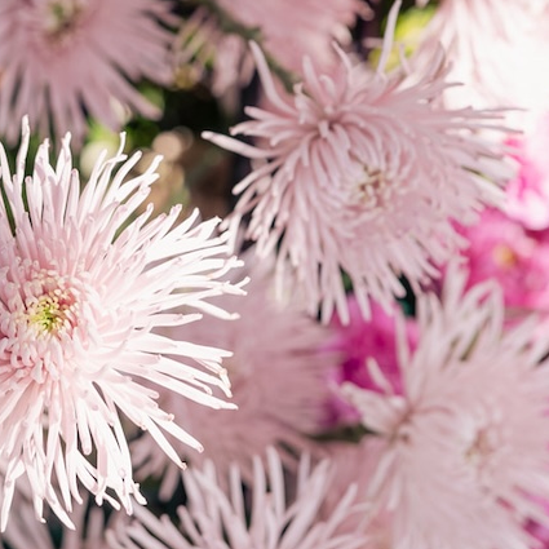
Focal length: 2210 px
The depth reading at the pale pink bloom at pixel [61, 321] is 57.3 centimetres.
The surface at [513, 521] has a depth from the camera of 70.9 centimetres.
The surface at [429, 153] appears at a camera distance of 64.2 centimetres.
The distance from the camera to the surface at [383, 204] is 64.5 centimetres.
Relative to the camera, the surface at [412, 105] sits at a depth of 64.2 centimetres.
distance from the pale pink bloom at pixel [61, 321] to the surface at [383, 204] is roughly 11.8 centimetres
